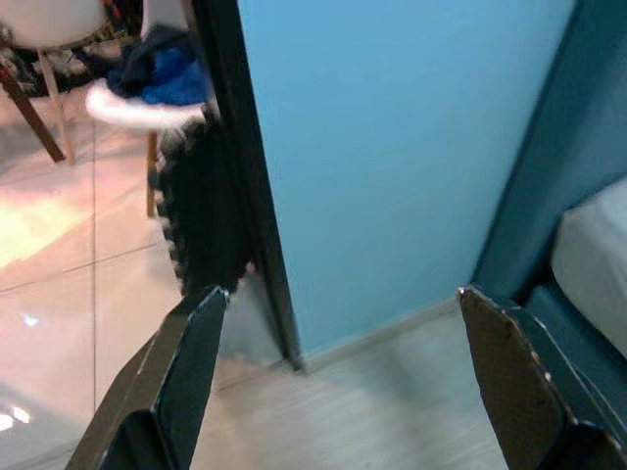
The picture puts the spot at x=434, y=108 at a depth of fifty-one centimetres.
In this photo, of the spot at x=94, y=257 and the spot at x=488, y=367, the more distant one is the spot at x=94, y=257.
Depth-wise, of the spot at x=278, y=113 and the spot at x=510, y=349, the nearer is the spot at x=510, y=349.
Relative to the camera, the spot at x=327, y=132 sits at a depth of forty-seven centimetres.
